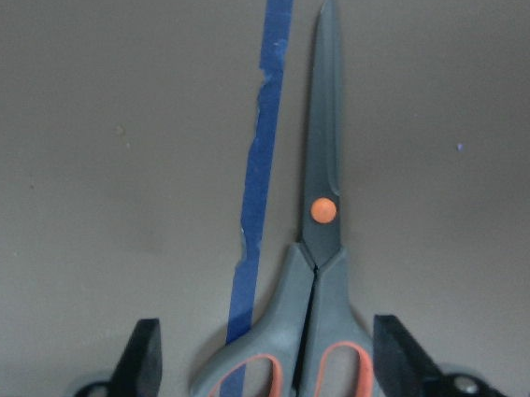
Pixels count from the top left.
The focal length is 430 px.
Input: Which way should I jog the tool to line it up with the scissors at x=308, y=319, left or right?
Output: Right
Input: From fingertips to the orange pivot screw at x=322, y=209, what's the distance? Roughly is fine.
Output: 5 cm
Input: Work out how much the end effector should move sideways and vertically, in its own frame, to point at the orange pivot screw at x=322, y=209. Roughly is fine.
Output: Right 2 cm; up 4 cm
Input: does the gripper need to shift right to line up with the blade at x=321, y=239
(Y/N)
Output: Y
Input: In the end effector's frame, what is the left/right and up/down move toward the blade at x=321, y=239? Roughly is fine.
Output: Right 2 cm; up 3 cm
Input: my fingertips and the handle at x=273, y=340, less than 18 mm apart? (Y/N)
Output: N
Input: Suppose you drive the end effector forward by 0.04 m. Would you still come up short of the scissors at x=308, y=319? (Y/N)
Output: N
